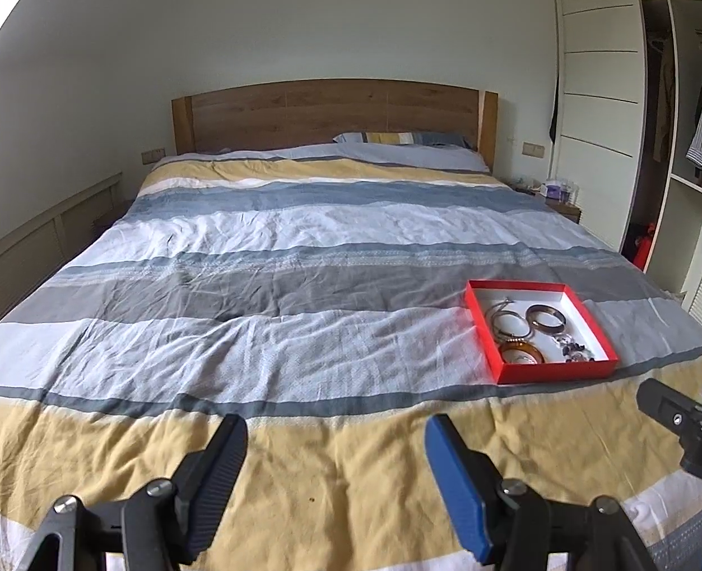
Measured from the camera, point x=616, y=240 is 143 cm away.
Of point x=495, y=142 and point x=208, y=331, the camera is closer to point x=208, y=331.
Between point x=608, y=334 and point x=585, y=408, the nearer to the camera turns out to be point x=585, y=408.
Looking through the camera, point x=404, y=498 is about 26 cm away.
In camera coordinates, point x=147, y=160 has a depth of 179 cm.
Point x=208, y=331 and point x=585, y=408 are 55 cm apart.
